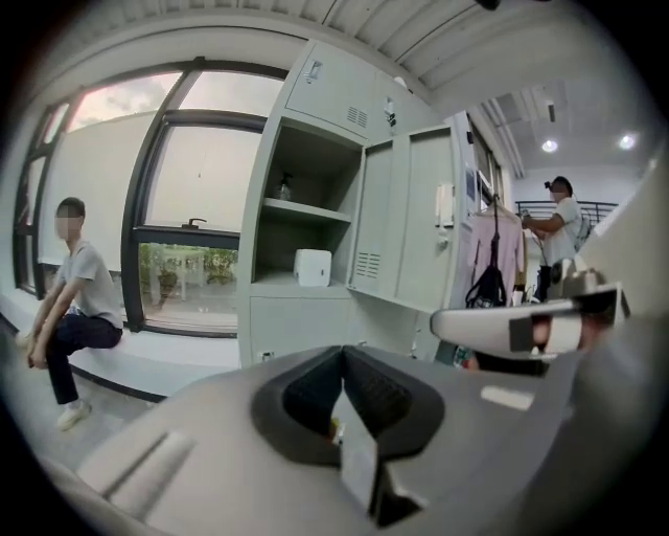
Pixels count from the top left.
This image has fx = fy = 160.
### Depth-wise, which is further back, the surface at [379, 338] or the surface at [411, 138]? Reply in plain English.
In terms of distance to the camera, between the surface at [379, 338] and the surface at [411, 138] the larger belongs to the surface at [379, 338].

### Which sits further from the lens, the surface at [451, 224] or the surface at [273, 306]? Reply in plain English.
From the camera's viewpoint, the farther of the surface at [273, 306] and the surface at [451, 224] is the surface at [273, 306].

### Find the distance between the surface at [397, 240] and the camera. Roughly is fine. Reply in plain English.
Along the camera's viewing axis, the surface at [397, 240] is 32 centimeters out.

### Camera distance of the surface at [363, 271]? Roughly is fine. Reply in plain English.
The surface at [363, 271] has a depth from the camera of 40 centimeters.

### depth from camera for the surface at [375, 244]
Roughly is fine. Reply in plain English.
The surface at [375, 244] lies at roughly 37 centimeters from the camera.

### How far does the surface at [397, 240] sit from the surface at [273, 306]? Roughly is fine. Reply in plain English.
The surface at [273, 306] and the surface at [397, 240] sit about 31 centimeters from each other.

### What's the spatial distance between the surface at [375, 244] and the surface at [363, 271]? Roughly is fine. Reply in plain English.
The direct distance between the surface at [375, 244] and the surface at [363, 271] works out to 8 centimeters.

